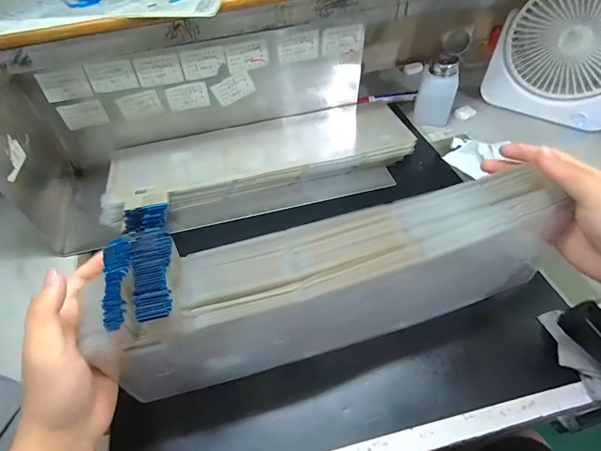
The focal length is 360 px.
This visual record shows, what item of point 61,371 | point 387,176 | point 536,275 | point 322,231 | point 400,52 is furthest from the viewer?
point 400,52

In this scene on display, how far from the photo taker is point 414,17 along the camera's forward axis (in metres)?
0.736

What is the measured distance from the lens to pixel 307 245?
0.312 meters

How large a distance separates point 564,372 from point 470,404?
97 millimetres

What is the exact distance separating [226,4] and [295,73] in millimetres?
209

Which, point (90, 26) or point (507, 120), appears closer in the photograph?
point (90, 26)

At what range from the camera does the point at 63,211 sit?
1.632ft

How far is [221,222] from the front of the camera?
52.5cm

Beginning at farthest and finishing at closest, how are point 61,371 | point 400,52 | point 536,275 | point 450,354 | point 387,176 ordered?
point 400,52
point 387,176
point 536,275
point 450,354
point 61,371

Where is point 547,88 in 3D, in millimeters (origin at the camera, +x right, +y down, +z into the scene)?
(386, -216, 602)

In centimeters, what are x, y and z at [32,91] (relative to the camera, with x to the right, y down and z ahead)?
(-38.2, -19.2, 49.3)

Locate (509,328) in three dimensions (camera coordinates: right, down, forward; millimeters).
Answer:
(219, 108, 400)

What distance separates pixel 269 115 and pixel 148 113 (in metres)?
0.187

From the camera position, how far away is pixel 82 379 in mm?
251

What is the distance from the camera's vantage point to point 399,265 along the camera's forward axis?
0.301m

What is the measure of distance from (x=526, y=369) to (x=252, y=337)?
10.75 inches

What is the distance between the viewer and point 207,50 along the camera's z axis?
1.613 feet

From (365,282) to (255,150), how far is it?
365mm

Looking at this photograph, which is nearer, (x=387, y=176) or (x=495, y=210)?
(x=495, y=210)

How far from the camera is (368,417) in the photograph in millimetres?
339

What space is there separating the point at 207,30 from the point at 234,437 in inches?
15.88

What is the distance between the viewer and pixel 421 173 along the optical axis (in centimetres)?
56.2

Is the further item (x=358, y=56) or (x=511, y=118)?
(x=511, y=118)
